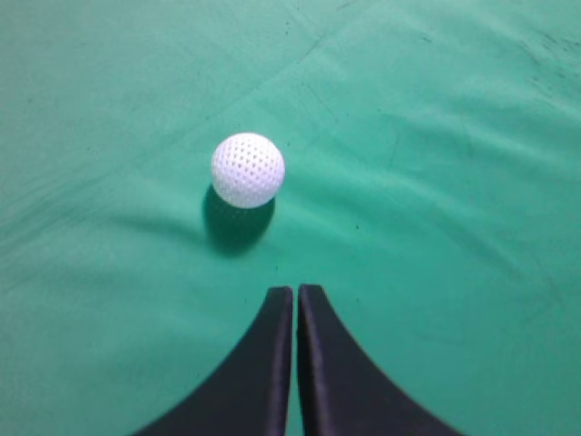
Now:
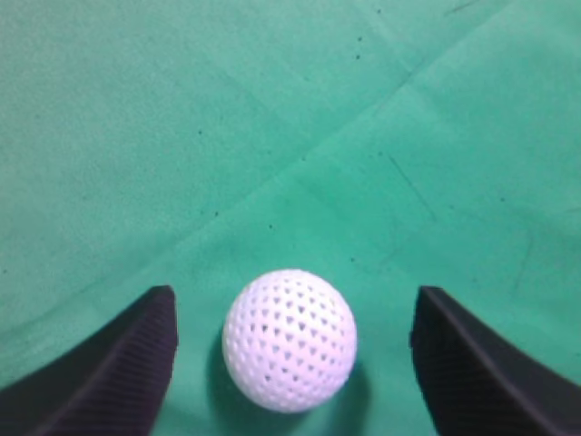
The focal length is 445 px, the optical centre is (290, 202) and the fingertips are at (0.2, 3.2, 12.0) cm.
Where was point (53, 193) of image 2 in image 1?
[117, 107]
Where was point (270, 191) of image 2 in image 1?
[238, 106]
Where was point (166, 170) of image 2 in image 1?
[179, 95]
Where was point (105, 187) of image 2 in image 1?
[145, 104]
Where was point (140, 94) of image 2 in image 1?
[164, 53]
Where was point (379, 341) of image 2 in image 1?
[304, 190]
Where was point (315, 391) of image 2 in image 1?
[259, 192]
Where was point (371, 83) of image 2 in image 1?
[295, 46]
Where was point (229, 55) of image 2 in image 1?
[214, 33]
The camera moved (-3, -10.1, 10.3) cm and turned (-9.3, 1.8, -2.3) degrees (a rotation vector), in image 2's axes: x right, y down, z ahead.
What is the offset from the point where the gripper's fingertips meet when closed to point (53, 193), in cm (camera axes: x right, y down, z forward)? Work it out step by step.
In image 1: (117, 107)
Lens distortion: small
With the camera's turn undone = (117, 107) rotated by (9.3, -1.8, 2.3) degrees = (97, 18)
Disparity in y = 18 − 193 = -175 px
Pixels from centre = 18 − 202 = -184 px
Depth = (focal length × move down − pixels from centre × move ahead) ÷ disparity = (445 × (-10.1) − (-184) × 10.3) ÷ (-175) = (-4494.5 − (-1895.2)) ÷ (-175) = -2599.3 ÷ (-175) = 14.9 cm
Right of the camera = (x − centre x) × depth ÷ focal length = (53 − 290) × 14.9 ÷ 445 = -7.9 cm
Down from the camera = (y − centre y) × depth ÷ focal length = (193 − 202) × 14.9 ÷ 445 = -0.3 cm
Offset = (right, down, depth) − fingertips = (-7.9, -0.3, 14.9) − (0.2, 3.2, 12.0) = (-8.1, -3.5, 2.9) cm
If I closed now, would that point be between the fingertips? no
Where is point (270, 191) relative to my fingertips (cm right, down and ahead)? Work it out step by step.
In image 1: (238, 106)
Lens distortion: small
With the camera's turn undone = (238, 106) rotated by (9.3, -1.8, 2.3) degrees = (226, 24)
Disparity in y = 24 − 191 = -167 px
Pixels from centre = 24 − 202 = -178 px
Depth = (focal length × move down − pixels from centre × move ahead) ÷ disparity = (445 × (-10.1) − (-178) × 10.3) ÷ (-167) = (-4494.5 − (-1833.4)) ÷ (-167) = -2661.1 ÷ (-167) = 15.9 cm
Right of the camera = (x − centre x) × depth ÷ focal length = (270 − 290) × 15.9 ÷ 445 = -0.7 cm
Down from the camera = (y − centre y) × depth ÷ focal length = (191 − 202) × 15.9 ÷ 445 = -0.4 cm
Offset = (right, down, depth) − fingertips = (-0.7, -0.4, 15.9) − (0.2, 3.2, 12.0) = (-0.9, -3.6, 3.9) cm
If I closed now, would that point be between the fingertips? no
